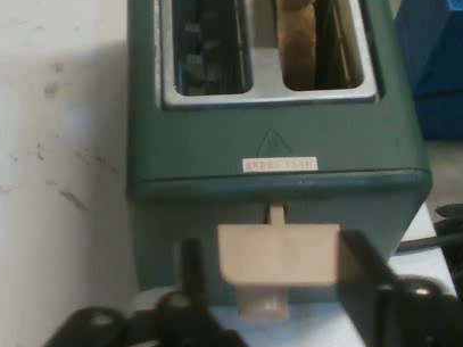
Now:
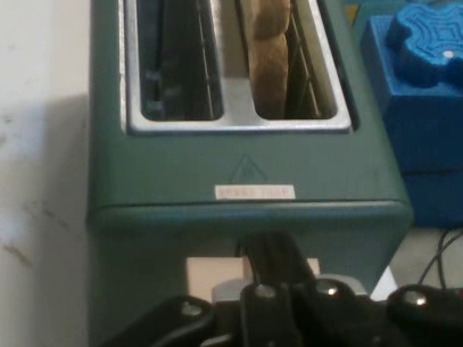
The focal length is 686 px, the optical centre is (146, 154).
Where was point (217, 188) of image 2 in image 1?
[245, 161]
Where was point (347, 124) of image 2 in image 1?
[373, 93]
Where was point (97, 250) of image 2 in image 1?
[136, 217]
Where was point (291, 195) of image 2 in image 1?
[314, 166]
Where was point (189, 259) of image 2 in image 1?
[220, 227]
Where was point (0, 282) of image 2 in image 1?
[57, 225]
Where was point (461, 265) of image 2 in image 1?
out of view
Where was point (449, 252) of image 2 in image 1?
out of view
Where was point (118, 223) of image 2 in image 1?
[154, 195]
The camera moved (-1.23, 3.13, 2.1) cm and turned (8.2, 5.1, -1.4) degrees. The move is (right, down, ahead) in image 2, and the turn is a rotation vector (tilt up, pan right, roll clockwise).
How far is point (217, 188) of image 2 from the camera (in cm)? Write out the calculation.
Match in image 1: (245, 161)
Lens distortion: small
Corrected for the turn = (245, 161) rotated by (-8.2, -5.1, 1.4) degrees = (183, 261)
Disparity in y = 261 - 188 = 73 px
Pixels from centre = 261 - 154 = 107 px
Depth = (focal length * move down - pixels from centre * move ahead) / disparity = (686 * 3.13 - 107 * 2.1) / 73 = (2147.18 - 224.7) / 73 = 1922.48 / 73 = 26.3 cm
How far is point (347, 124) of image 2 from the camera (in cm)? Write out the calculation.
Match in image 1: (373, 93)
Lens distortion: small
Corrected for the turn = (373, 93) rotated by (-8.2, -5.1, 1.4) degrees = (307, 196)
Disparity in y = 196 - 124 = 72 px
Pixels from centre = 196 - 154 = 42 px
Depth = (focal length * move down - pixels from centre * move ahead) / disparity = (686 * 3.13 - 42 * 2.1) / 72 = (2147.18 - 88.2) / 72 = 2058.98 / 72 = 28.6 cm
